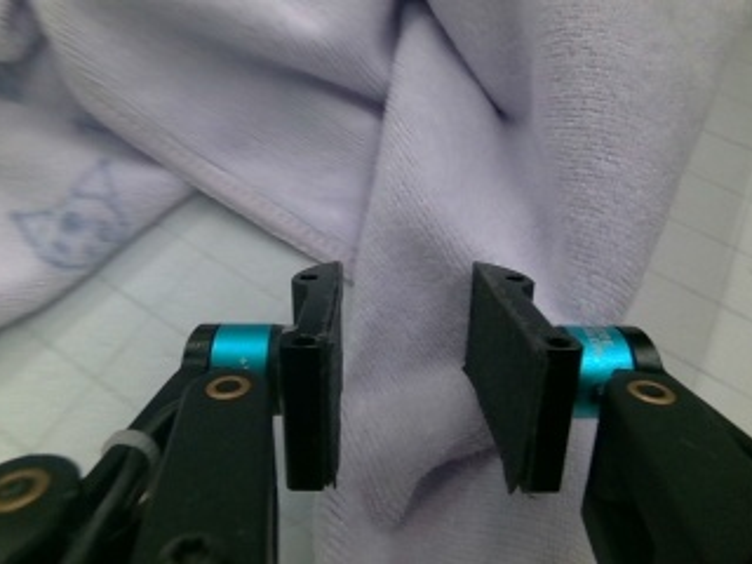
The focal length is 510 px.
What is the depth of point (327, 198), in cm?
14.1
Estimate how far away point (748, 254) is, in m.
0.14
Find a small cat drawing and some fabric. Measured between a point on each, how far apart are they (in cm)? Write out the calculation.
Small cat drawing: at (76, 231), depth ≈ 13.3 cm
Fabric: at (442, 135), depth ≈ 11.5 cm
Offset in the image plane ≈ 9.5 cm
Depth offset = 13.3 − 11.5 = 1.8 cm
Distance = √(offset in the image plane² + depth offset²) = √(9.5² + 1.8²) = 9.7 cm
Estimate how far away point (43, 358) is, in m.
0.12
